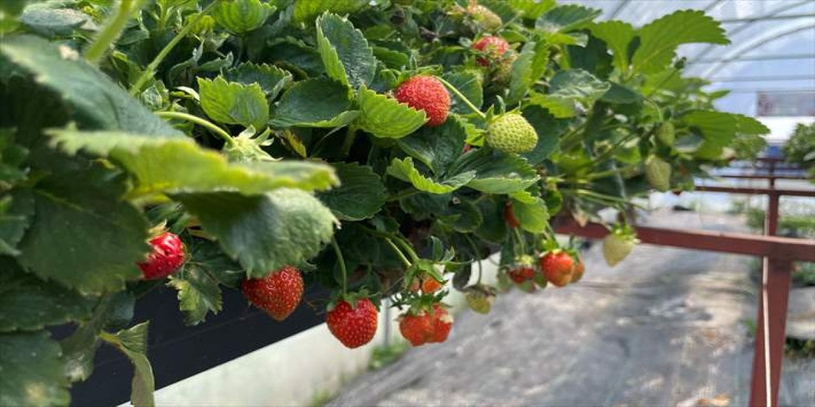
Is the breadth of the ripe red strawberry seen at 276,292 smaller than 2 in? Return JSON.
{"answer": true}
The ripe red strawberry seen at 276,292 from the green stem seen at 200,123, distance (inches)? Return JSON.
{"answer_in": 4.8}
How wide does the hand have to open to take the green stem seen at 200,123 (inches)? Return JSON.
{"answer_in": 0.1}
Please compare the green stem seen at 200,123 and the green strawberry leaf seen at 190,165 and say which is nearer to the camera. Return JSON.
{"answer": "green strawberry leaf"}
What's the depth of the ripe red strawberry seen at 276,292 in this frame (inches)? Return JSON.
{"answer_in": 21.3}
